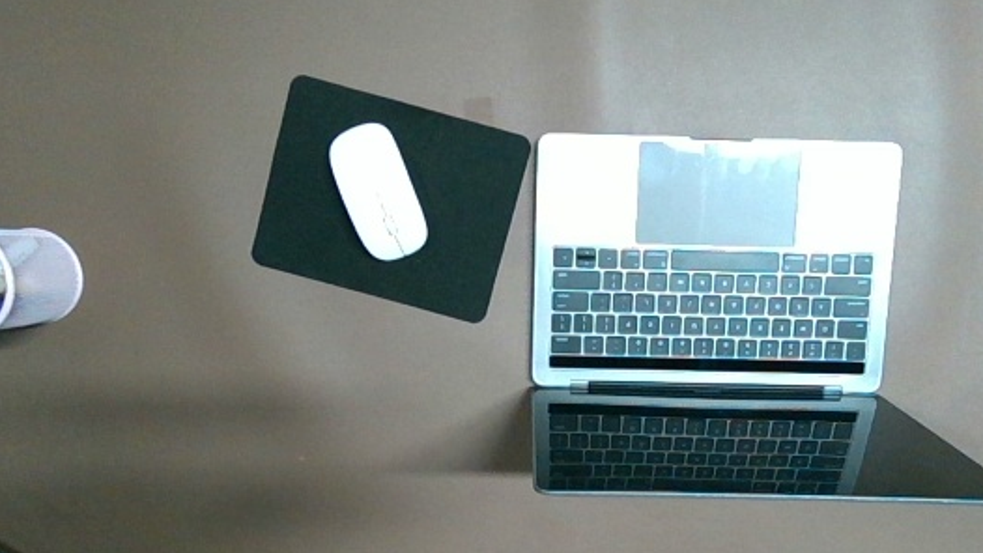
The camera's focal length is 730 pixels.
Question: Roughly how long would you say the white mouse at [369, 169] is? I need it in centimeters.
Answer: Best guess, 11.2 centimeters.

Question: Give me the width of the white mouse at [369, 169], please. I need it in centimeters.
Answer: I'd put it at 5.8 centimeters.

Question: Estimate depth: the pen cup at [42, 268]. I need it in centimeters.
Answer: 58.8 centimeters.

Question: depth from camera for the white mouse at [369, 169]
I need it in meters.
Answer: It's 0.589 meters away.

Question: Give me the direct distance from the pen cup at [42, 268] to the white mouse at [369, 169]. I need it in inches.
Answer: That's roughly 11.0 inches.

